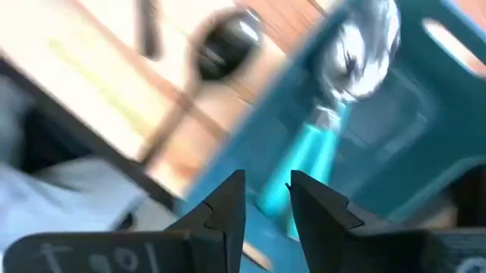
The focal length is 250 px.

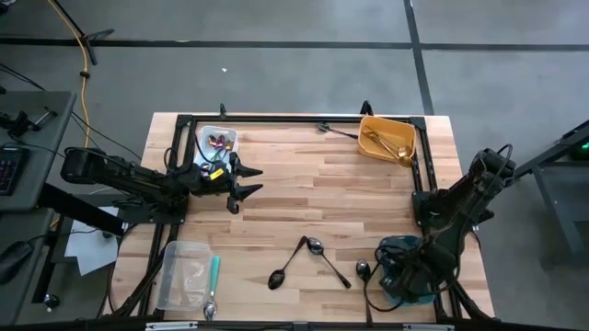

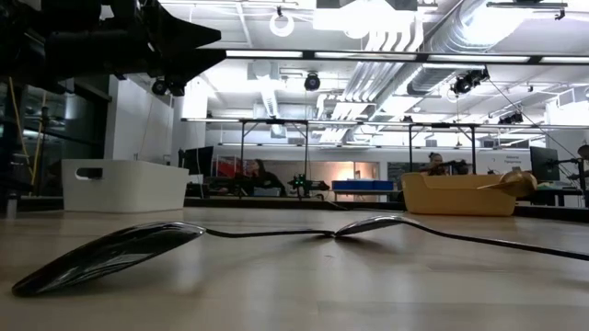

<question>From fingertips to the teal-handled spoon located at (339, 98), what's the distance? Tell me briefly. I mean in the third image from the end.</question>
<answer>Distance is 4.2 inches.</answer>
